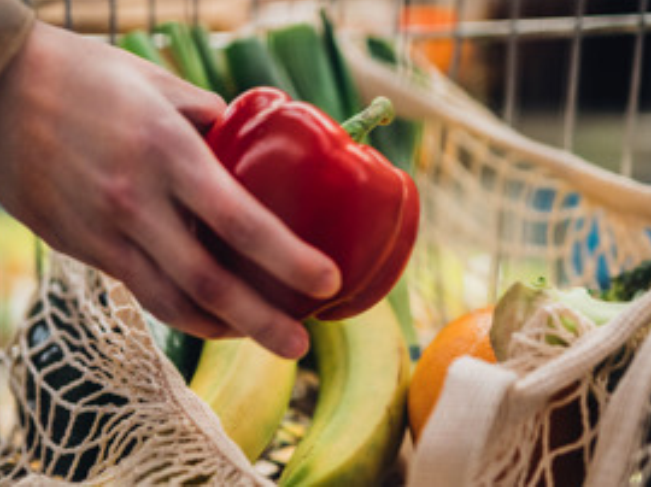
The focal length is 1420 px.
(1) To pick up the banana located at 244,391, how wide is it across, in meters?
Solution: ~0.039 meters.
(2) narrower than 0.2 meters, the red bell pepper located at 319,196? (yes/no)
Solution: Yes.
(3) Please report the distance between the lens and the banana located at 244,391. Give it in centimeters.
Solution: ~58.2 centimeters.
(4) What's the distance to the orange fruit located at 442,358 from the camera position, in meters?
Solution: ~0.572 meters.
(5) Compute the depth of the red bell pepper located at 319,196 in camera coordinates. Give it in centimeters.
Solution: ~52.1 centimeters.
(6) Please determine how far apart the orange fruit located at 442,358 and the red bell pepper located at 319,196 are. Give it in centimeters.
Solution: ~9.9 centimeters.
